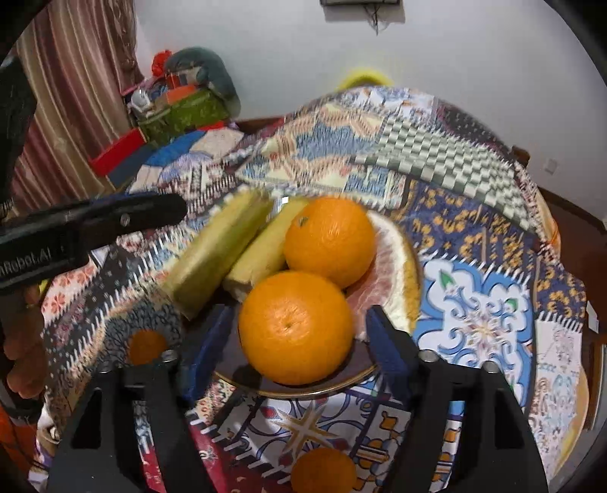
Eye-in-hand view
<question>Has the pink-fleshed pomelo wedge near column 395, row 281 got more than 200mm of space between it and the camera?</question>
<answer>No.</answer>
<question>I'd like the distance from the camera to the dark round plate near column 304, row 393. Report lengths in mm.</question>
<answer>112mm.</answer>
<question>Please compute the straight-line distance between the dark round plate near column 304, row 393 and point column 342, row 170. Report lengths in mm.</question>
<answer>255mm.</answer>
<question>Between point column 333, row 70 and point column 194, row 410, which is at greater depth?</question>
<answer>Point column 333, row 70.</answer>
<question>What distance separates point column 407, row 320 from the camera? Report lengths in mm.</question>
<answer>125mm.</answer>
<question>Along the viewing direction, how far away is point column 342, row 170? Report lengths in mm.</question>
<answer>284mm.</answer>
